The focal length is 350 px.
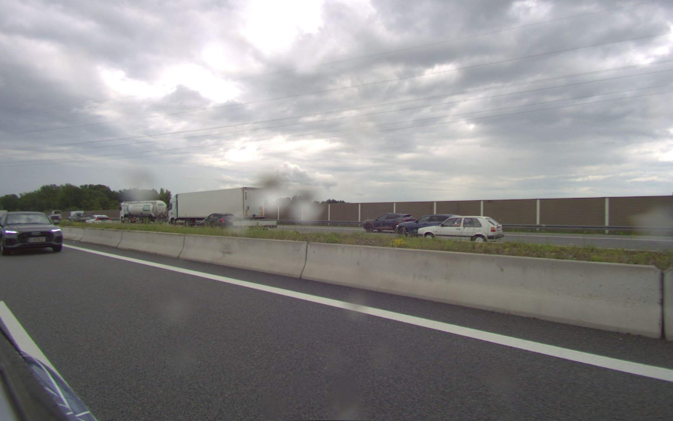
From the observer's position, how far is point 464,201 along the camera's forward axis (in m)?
36.5

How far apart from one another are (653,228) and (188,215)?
42616mm

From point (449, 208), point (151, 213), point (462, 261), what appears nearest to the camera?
point (462, 261)

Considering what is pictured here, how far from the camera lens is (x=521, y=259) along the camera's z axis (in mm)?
5080

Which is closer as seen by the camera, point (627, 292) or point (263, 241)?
point (627, 292)

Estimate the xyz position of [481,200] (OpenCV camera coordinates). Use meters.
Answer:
(15.20, -0.88, 35.46)

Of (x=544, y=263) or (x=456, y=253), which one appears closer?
(x=544, y=263)

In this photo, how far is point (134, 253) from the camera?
1413 centimetres

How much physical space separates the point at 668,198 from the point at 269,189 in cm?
3243

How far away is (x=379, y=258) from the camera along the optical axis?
261 inches

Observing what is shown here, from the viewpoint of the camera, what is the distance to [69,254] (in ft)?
45.9

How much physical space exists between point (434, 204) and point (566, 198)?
12282 millimetres

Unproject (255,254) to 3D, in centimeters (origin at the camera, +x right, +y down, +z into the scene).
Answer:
(-200, 115, 924)

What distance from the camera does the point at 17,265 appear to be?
10.7 meters

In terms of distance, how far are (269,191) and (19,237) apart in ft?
67.7

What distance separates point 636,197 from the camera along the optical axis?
27554 millimetres

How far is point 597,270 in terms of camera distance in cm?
451

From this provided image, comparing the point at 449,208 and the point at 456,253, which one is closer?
the point at 456,253

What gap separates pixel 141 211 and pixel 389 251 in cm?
6348

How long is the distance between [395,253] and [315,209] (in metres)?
42.9

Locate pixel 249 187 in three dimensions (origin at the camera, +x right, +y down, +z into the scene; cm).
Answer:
(-760, -201, 3251)

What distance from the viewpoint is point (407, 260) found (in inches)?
247

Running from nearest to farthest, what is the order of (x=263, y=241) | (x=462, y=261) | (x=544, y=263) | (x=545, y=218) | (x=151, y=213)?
(x=544, y=263) → (x=462, y=261) → (x=263, y=241) → (x=545, y=218) → (x=151, y=213)
